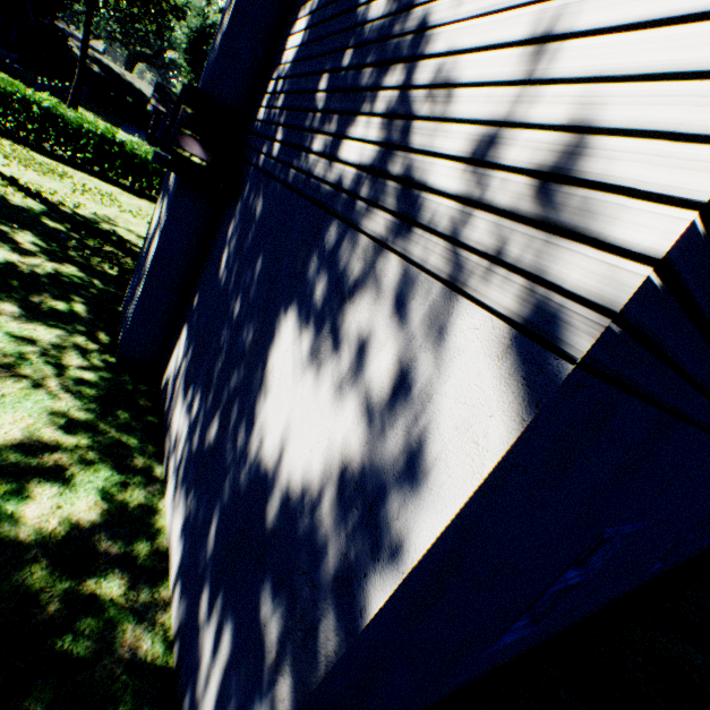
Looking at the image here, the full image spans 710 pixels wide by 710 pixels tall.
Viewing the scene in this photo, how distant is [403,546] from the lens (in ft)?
4.71

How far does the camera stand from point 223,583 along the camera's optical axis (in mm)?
2535

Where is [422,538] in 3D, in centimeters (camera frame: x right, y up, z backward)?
(26, -69, -138)

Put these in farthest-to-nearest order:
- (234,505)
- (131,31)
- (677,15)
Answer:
(131,31)
(234,505)
(677,15)

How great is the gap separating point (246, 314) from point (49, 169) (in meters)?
14.3

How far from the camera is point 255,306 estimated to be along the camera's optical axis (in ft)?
10.7

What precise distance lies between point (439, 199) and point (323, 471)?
1.49 meters

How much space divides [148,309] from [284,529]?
4513 mm

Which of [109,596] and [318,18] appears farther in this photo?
[318,18]

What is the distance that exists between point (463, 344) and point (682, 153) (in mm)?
828

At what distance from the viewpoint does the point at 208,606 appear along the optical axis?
2.63m

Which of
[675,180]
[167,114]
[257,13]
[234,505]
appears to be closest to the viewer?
[675,180]

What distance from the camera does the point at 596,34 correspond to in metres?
1.28

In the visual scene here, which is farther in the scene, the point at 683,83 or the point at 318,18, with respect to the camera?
the point at 318,18

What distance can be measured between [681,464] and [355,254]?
2789mm

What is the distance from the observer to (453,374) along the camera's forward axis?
1432 mm

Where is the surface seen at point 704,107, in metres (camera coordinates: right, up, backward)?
(0.96, 0.68, -0.99)

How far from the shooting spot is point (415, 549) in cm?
139

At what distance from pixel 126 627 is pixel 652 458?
13.1ft

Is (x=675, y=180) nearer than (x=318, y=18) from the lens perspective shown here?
Yes

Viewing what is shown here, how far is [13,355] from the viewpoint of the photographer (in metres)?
4.73

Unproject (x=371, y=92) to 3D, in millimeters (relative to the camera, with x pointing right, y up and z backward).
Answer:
(118, 1797, -2466)

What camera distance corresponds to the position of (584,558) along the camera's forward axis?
3.50 m
